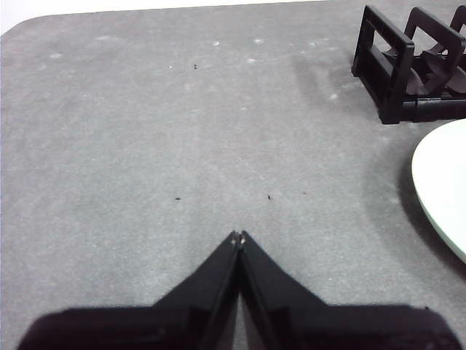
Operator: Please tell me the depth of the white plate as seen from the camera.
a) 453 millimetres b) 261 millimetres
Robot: b
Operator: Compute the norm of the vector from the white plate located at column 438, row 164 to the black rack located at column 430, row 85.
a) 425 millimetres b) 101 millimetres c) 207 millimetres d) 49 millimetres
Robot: b
